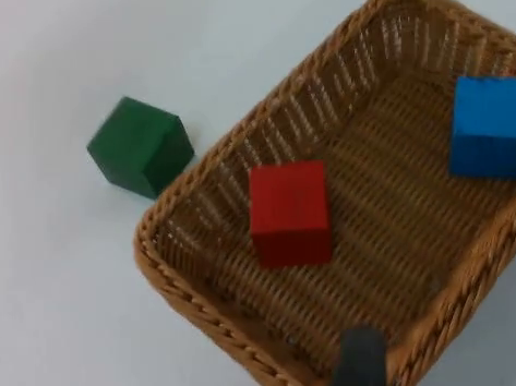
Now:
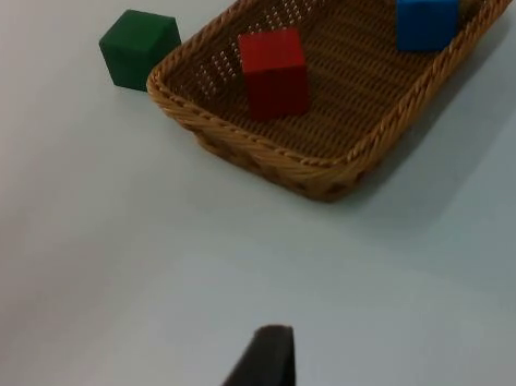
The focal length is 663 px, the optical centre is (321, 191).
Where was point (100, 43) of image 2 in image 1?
[88, 147]
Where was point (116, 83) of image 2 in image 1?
[108, 179]
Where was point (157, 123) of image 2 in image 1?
hidden
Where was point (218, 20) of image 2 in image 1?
[228, 140]
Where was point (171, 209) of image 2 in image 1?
out of view
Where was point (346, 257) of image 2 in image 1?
out of view
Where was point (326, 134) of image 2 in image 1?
[349, 299]
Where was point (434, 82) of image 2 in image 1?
[489, 281]
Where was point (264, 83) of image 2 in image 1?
[276, 241]
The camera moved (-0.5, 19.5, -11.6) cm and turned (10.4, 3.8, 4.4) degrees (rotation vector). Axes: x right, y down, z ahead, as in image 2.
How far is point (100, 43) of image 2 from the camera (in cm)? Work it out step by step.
Match in image 1: (88, 147)
Lens distortion: small
Corrected for the turn = (88, 147) rotated by (-10.4, -3.8, -4.4) degrees = (37, 289)
Shift in y = 289 - 43 = 246 px
Pixels from centre = 289 - 191 = 98 px
Depth = (focal length · move down - pixels from centre · move ahead) / shift = (663 · 19.5 - 98 · (-11.6)) / 246 = (12928.5 - (-1136.8)) / 246 = 14065.3 / 246 = 57.2 cm
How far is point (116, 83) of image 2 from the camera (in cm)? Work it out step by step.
Match in image 1: (108, 179)
Lens distortion: small
Corrected for the turn = (108, 179) rotated by (-10.4, -3.8, -4.4) degrees = (59, 320)
Shift in y = 320 - 83 = 237 px
Pixels from centre = 320 - 191 = 129 px
Depth = (focal length · move down - pixels from centre · move ahead) / shift = (663 · 19.5 - 129 · (-11.6)) / 237 = (12928.5 - (-1496.4)) / 237 = 14424.9 / 237 = 60.9 cm
